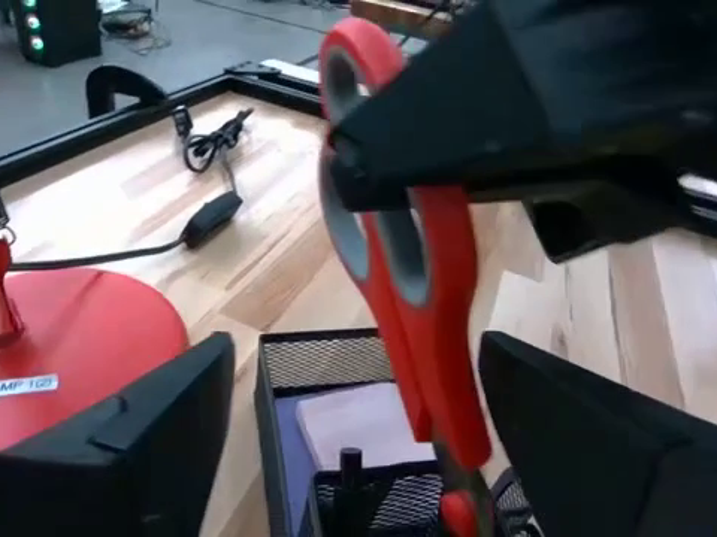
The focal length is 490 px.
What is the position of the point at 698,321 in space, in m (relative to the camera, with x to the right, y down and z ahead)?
(0.283, 0.045, 0.424)

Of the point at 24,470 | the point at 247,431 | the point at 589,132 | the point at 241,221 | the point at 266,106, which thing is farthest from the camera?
the point at 266,106

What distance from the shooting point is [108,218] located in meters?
0.389

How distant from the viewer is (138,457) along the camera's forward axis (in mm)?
58

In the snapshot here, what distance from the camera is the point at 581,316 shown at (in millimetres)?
400

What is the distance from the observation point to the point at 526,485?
0.090m

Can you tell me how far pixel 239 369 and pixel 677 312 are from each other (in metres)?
0.370

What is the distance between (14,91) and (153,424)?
318.9cm

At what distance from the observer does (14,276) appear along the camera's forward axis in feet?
0.913

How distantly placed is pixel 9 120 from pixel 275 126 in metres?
2.321

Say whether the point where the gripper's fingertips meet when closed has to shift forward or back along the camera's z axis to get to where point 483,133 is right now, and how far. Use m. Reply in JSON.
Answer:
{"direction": "back", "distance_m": 0.035}

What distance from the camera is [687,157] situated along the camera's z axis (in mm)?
84

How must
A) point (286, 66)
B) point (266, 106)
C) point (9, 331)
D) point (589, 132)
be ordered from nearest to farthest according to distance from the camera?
1. point (589, 132)
2. point (9, 331)
3. point (266, 106)
4. point (286, 66)

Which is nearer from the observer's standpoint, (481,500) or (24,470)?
(24,470)

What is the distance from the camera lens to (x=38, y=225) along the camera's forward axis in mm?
366

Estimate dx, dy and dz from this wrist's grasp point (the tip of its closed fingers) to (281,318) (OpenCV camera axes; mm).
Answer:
(-56, 15, 225)

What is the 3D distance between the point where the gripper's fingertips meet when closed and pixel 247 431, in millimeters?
178

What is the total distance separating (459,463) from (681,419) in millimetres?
47

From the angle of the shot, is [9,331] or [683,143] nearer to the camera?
[683,143]

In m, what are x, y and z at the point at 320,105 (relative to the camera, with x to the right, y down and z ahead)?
(-0.052, -0.219, 0.646)

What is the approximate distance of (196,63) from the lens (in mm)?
3071

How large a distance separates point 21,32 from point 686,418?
3708 mm

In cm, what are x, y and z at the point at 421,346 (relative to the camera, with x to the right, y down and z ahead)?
(1.3, 1.6, 10.0)

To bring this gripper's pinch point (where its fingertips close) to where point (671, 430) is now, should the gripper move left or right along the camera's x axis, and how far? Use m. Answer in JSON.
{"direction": "right", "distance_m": 0.040}

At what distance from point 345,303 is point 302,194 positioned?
0.523 feet

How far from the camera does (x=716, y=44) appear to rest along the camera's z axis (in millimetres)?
75

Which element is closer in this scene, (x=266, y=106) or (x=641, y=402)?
(x=641, y=402)
